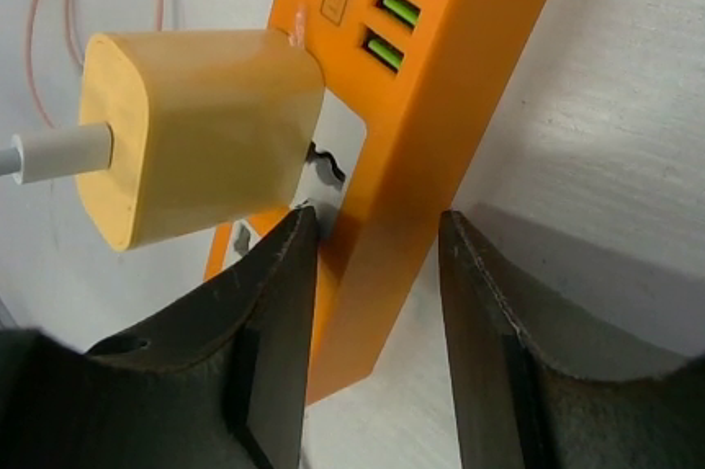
Is the yellow plug too wide for a parallel gripper with a 5.7 cm stroke?
1: Yes
2: No
2
To place the yellow plug at the horizontal centre of the image, should we move it left or right?
1: right
2: left
1
